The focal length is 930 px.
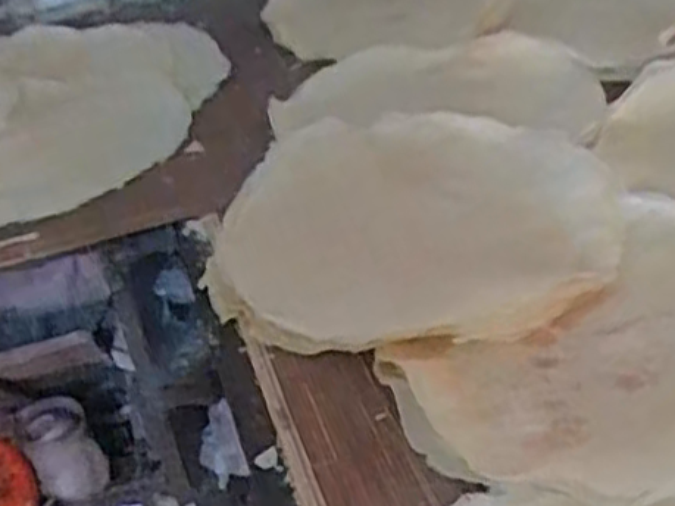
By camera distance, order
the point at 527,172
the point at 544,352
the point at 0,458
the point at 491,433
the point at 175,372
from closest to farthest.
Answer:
the point at 491,433 → the point at 544,352 → the point at 527,172 → the point at 175,372 → the point at 0,458

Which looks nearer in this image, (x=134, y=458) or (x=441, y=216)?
(x=441, y=216)

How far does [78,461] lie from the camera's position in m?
1.556

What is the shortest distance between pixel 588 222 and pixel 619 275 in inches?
2.77

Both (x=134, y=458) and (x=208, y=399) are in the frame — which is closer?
(x=208, y=399)

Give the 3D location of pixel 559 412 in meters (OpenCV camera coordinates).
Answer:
(0.155, 0.112, 0.652)

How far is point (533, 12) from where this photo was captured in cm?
125.3

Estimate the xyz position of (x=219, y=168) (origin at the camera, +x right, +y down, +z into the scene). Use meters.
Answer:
(-0.123, -0.088, 0.961)

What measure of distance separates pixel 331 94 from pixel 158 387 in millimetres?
380

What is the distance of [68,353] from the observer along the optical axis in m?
1.368

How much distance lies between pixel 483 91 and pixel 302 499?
597 mm

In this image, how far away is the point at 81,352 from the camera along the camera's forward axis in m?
1.405

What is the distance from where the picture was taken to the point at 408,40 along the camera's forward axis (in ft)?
3.777

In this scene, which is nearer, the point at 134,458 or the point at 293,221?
the point at 293,221

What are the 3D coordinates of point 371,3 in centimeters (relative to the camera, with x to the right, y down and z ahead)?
(4.3, -31.5, 117.2)

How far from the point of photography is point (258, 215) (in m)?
0.871

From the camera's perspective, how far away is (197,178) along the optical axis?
927 millimetres

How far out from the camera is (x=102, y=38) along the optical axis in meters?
1.299

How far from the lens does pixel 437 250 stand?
83.4 cm

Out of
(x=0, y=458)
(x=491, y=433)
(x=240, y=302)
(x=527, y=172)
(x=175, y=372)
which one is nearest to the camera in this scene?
(x=491, y=433)

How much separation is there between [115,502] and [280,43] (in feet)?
2.811

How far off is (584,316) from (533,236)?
0.426 feet

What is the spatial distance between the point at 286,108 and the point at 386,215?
241 millimetres
